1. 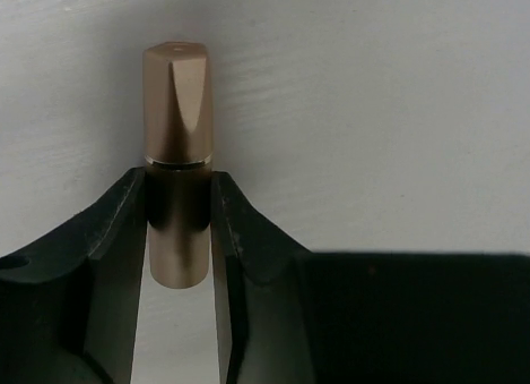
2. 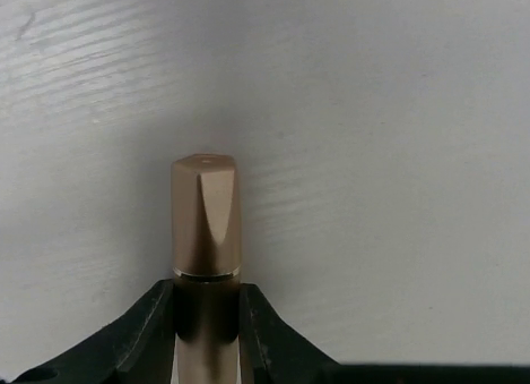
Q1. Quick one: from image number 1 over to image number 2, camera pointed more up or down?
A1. up

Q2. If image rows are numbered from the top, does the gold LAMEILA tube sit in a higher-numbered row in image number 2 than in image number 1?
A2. yes

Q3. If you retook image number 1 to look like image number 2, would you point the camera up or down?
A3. up

